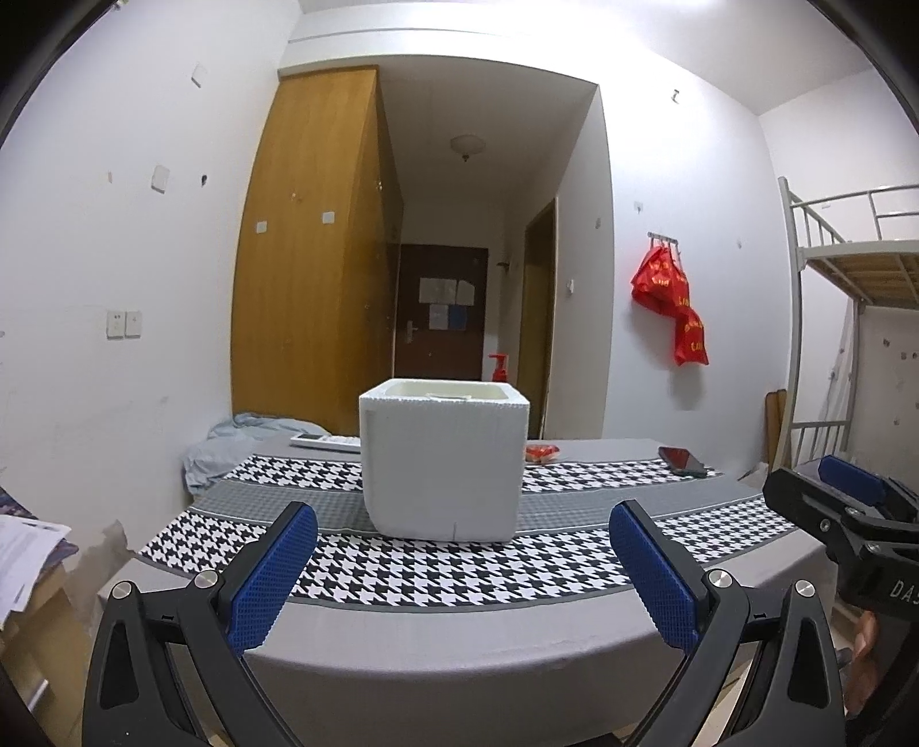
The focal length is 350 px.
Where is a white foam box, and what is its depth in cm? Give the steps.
Location: (441, 447)
Edge pixels: (362, 456), (523, 464)
Span in the image = sqrt((523 - 362)**2 + (464 - 456)**2) = 161 px
Physical span ~ 16.7 cm
Distance = focal length * physical span / span in the image = 350 * 16.7 / 161 = 36.3 cm
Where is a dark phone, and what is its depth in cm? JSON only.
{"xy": [681, 462], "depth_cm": 61.6}
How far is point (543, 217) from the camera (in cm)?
246.3
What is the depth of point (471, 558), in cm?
34.7
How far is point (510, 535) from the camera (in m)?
0.373
